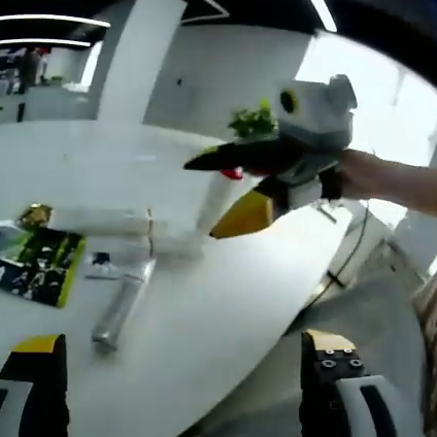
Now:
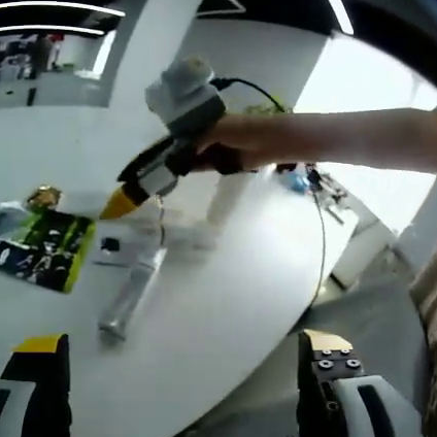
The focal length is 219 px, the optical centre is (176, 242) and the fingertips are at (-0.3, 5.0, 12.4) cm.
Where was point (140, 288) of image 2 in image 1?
[131, 299]
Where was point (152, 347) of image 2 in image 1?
[145, 357]
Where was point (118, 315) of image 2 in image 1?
[109, 327]
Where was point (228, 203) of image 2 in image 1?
[215, 210]
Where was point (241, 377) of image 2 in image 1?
[239, 379]
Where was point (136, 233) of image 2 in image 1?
[126, 246]
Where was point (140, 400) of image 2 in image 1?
[136, 407]
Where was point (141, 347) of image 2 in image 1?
[135, 357]
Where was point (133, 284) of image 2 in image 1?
[124, 297]
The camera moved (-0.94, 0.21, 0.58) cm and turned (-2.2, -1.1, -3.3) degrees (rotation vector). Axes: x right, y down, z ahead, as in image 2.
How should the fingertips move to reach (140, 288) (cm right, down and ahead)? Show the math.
In image 1: (131, 299)
Lens distortion: small
Without the rotation = (131, 299) rotated by (2.2, 1.1, 3.3) degrees = (133, 287)
Parallax in x = 133 - 140 = -7 px, too small to triangulate
Estimated depth ~ 19.9 cm
Right of the camera = (x - centre x) * depth / focal length = (140 - 176) * 19.9 / 219 = -3.3 cm
Down from the camera = (y - centre y) * depth / focal length = (288 - 242) * 19.9 / 219 = 4.2 cm
Offset = (right, down, depth) - fingertips = (-3.3, 4.2, 19.9) - (-0.3, 5.0, 12.4) = (-3.0, -0.8, 7.5) cm
Between the fingers? no
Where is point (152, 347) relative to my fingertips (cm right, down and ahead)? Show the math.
In image 1: (145, 357)
Lens distortion: too large to triangulate
Estimated depth ~ 18.6 cm
Right of the camera ~ -2.2 cm
Down from the camera ~ 9.8 cm
Offset = (right, down, depth) - fingertips = (-2.2, 9.8, 18.6) - (-0.3, 5.0, 12.4) = (-1.9, 4.8, 6.2) cm
Between the fingers? no
